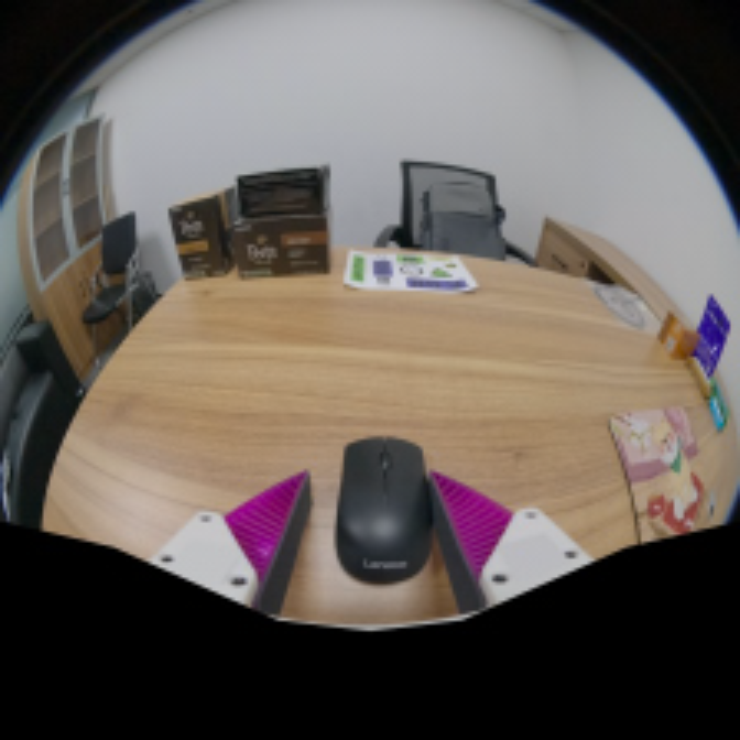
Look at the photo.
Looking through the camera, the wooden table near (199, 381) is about 0.26 meters away.
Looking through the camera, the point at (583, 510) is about 0.17 meters away.
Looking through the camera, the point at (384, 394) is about 0.26 meters away.
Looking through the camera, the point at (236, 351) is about 0.30 meters away.
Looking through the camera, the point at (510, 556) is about 0.07 meters away.
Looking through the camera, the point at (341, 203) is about 1.40 meters away.
